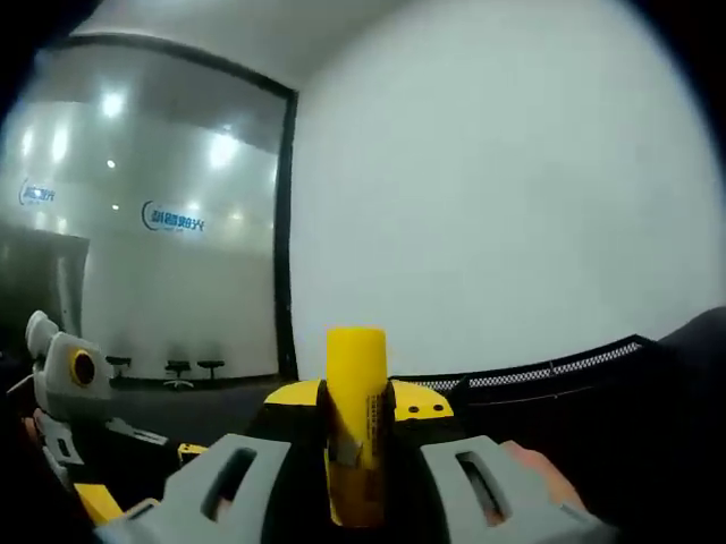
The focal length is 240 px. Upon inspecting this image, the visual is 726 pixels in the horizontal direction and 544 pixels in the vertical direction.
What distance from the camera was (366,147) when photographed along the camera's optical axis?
0.695 metres

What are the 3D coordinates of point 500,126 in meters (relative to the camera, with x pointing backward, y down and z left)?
(-0.414, -0.337, -0.327)

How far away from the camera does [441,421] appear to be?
68mm

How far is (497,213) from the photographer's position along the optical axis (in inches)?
16.62

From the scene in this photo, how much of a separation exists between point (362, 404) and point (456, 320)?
1.365ft

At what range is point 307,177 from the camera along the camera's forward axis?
0.899 m

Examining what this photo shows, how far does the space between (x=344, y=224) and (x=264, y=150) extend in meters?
0.630

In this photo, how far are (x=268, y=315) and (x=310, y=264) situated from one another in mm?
241

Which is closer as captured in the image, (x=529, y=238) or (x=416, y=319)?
(x=529, y=238)

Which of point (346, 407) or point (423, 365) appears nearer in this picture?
point (346, 407)

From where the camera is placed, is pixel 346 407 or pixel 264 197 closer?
pixel 346 407

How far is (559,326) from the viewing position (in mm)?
315

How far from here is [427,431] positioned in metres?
0.063

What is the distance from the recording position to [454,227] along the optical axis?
485 mm

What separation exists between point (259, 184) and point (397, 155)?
0.607 metres

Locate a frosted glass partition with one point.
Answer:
(148,227)

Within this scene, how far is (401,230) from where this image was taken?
575mm

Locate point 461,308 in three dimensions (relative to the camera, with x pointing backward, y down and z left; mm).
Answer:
(-454, 77, -204)
